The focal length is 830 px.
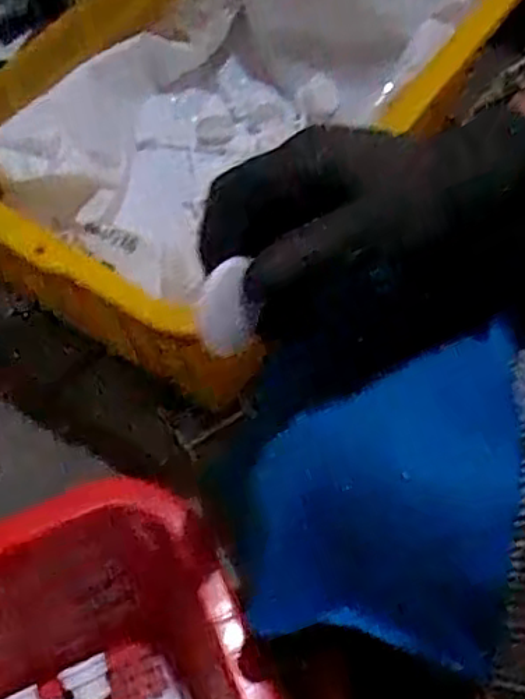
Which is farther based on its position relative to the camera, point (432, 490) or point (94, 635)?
point (94, 635)

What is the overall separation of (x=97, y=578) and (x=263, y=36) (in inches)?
30.62

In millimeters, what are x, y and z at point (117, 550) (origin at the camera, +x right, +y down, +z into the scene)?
(-115, 161, 661)

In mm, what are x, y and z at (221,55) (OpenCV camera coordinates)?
(-55, -398, 1149)

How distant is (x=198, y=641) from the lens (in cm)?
79.1

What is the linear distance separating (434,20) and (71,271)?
511 mm

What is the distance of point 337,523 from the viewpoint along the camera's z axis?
0.470 m

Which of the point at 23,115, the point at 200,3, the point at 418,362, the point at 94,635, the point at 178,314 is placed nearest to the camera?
the point at 418,362

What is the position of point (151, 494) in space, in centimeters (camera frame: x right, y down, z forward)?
(-8.1, 10.6, 60.7)

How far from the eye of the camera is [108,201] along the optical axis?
1.004 meters

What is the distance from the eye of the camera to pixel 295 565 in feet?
1.582

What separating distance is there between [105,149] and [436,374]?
73.6cm

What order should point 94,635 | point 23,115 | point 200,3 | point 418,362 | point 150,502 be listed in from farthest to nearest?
1. point 200,3
2. point 23,115
3. point 94,635
4. point 150,502
5. point 418,362

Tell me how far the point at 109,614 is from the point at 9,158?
0.518m

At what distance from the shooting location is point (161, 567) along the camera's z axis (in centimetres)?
71.5

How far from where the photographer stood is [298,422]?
45.1cm

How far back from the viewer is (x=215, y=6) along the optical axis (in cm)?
111.6

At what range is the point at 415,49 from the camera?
94.0 centimetres

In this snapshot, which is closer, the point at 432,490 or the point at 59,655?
the point at 432,490

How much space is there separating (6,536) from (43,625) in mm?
164

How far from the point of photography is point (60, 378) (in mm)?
1007

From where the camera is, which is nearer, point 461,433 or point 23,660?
point 461,433

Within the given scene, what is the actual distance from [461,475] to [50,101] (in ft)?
2.429
